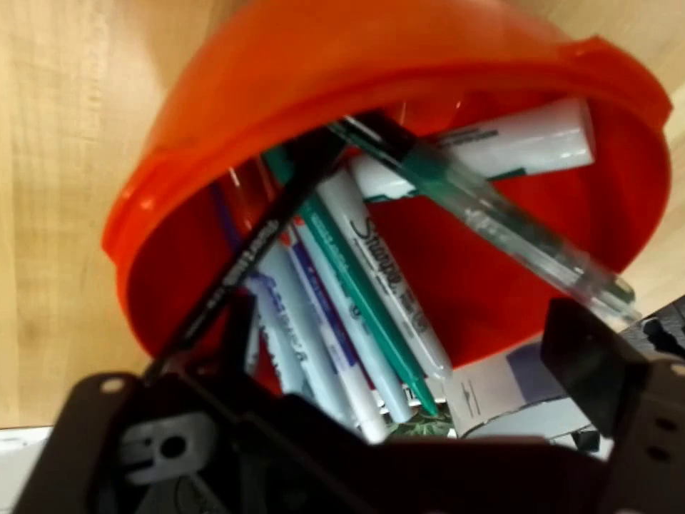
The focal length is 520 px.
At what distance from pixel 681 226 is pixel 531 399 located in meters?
0.178

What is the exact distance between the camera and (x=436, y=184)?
0.129m

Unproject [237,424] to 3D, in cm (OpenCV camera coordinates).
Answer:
(-1.9, 3.0, 9.2)

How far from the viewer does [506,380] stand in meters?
0.213

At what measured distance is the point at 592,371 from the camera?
0.139m

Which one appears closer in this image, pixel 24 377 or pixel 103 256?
pixel 103 256

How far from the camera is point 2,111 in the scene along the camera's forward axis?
16.3 cm

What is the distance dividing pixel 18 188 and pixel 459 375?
191 mm

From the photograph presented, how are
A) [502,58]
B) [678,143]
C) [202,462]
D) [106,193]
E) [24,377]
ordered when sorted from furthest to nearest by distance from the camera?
1. [24,377]
2. [678,143]
3. [106,193]
4. [202,462]
5. [502,58]

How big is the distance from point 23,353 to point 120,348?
0.170ft

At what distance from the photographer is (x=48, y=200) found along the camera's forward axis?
197mm

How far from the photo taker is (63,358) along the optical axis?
295mm

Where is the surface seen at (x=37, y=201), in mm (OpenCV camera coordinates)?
(-118, -21, 195)

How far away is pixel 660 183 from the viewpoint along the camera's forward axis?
12.3cm

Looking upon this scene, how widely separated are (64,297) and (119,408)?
18.0cm

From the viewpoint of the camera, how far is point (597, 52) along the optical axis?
0.328 feet

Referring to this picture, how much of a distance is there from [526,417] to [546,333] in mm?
72

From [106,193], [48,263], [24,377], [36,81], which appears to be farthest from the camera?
[24,377]

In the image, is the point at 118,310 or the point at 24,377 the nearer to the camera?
the point at 118,310

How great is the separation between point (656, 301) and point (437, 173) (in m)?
0.340

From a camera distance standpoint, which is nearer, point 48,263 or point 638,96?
point 638,96

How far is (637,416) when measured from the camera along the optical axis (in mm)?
96

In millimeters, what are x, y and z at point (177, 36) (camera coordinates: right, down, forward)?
(-50, -67, 155)
